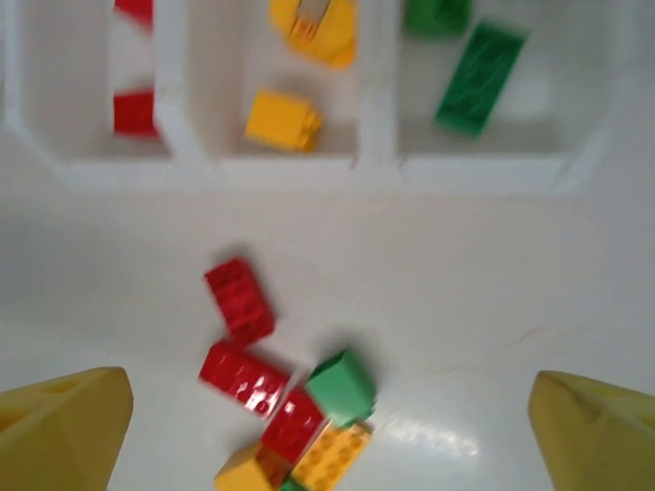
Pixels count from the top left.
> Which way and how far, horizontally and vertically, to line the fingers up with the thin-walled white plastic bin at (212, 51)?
77 mm left; 68 mm up.
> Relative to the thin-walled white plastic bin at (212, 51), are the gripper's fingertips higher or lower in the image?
Lower.
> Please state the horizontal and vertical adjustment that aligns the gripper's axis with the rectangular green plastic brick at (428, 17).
62 mm right; 88 mm up.
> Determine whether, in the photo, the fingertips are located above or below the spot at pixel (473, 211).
Below.
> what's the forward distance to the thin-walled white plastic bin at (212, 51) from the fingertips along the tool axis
219 mm.
